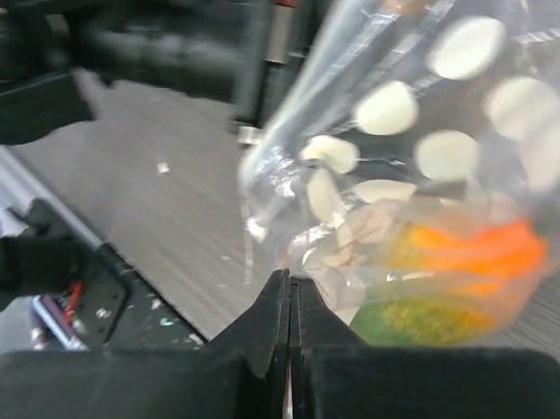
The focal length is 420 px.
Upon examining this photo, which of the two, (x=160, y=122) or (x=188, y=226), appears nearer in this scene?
(x=188, y=226)

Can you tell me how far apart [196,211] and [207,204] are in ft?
0.046

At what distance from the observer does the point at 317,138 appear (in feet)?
0.753

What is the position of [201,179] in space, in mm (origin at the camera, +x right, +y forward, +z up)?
(-69, 376, 26)

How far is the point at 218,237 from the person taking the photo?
360mm

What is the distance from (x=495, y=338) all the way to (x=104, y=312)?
13.88 inches

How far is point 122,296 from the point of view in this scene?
408mm

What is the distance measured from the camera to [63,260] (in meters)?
0.431

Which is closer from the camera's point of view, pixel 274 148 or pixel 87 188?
pixel 274 148

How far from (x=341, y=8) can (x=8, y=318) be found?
1.802 ft

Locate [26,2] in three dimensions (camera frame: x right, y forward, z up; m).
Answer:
(-0.120, 0.207, 0.098)

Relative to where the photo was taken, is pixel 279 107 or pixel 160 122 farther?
pixel 160 122

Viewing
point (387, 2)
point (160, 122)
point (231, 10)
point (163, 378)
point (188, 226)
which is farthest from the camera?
point (160, 122)

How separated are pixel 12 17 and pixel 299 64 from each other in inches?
5.53

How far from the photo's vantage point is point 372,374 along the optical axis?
0.032 m

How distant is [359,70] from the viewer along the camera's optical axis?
21.6 centimetres

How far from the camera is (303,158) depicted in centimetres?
23.4

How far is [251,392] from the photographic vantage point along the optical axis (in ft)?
0.142

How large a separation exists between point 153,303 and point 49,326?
17.7 centimetres

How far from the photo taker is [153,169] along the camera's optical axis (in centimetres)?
41.0

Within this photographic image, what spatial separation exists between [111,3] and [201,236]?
0.198 metres

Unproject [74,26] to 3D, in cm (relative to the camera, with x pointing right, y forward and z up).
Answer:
(-10.7, 22.7, 9.6)

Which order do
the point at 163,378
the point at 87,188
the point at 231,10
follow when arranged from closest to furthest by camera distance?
the point at 163,378 < the point at 231,10 < the point at 87,188
